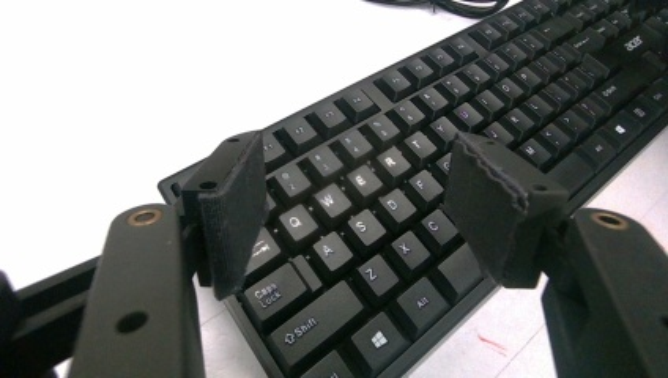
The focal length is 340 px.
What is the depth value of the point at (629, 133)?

0.198 m or so.

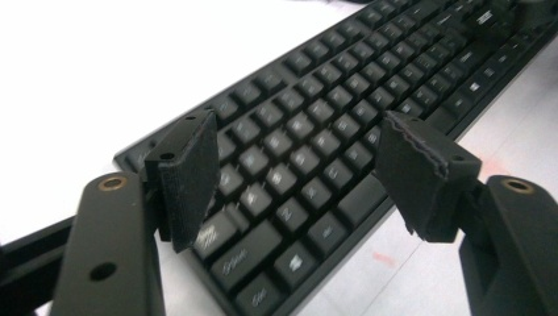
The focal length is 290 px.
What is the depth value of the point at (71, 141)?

0.184 m or so.

